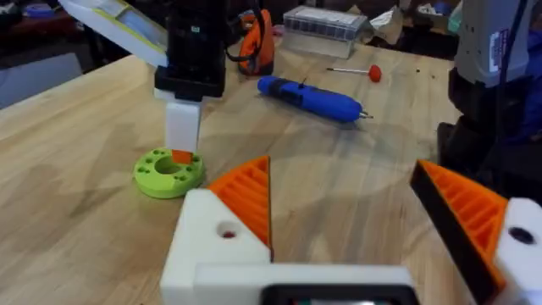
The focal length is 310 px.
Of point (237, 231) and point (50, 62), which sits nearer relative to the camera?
point (237, 231)

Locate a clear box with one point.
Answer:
(326, 20)

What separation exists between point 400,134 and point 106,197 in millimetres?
465

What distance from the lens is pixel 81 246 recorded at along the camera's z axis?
1.066 feet

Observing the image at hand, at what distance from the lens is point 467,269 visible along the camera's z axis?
0.145 metres

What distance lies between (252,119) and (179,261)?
0.443 m

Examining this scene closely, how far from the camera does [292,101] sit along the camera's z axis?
22.69 inches

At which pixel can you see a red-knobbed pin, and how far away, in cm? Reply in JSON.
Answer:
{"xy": [356, 72], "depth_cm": 74.2}

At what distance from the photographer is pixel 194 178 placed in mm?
391

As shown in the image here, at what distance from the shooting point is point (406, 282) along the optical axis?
9.9 cm

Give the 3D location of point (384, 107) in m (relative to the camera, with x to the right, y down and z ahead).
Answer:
(0.228, -0.096, 0.610)

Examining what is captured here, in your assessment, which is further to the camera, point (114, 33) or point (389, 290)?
point (114, 33)

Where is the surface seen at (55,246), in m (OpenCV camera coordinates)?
(-0.224, 0.096, 0.323)

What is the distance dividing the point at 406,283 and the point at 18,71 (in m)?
1.628

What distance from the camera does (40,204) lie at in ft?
1.202

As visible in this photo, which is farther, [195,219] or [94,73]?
[94,73]

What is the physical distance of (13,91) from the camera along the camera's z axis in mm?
1260

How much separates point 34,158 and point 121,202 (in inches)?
6.56

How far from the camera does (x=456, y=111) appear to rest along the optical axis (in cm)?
61.4
